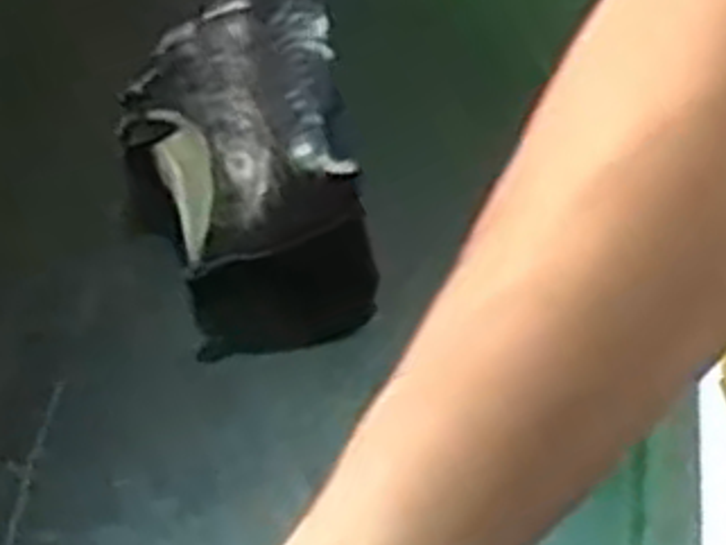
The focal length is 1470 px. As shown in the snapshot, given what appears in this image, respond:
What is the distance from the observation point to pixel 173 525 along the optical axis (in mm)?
680

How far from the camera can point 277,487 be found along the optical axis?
2.268 ft

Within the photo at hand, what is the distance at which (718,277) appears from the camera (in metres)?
0.380

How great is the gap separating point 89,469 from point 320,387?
11.8cm

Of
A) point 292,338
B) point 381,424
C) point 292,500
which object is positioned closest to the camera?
point 381,424

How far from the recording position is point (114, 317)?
0.754 metres

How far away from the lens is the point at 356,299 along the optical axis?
2.473 feet

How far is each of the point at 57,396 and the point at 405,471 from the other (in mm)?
421

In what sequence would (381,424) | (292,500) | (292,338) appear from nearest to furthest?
(381,424) < (292,500) < (292,338)

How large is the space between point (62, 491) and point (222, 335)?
115 millimetres

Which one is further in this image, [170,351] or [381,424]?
[170,351]

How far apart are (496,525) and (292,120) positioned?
1.350 feet

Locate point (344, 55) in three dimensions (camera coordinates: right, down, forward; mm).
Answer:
(-13, -151, 1030)

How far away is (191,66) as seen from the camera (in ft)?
2.595

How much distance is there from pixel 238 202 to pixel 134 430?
12.2 centimetres

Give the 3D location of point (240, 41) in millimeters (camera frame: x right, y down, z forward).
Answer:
(-64, -120, 774)

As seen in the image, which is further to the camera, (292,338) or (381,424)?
(292,338)

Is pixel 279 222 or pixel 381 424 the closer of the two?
pixel 381 424

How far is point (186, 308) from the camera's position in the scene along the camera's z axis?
0.743m

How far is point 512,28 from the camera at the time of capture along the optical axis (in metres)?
1.127

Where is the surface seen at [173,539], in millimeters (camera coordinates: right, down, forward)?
(-88, 123, 675)

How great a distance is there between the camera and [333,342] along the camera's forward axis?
29.49 inches

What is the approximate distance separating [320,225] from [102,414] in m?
0.142
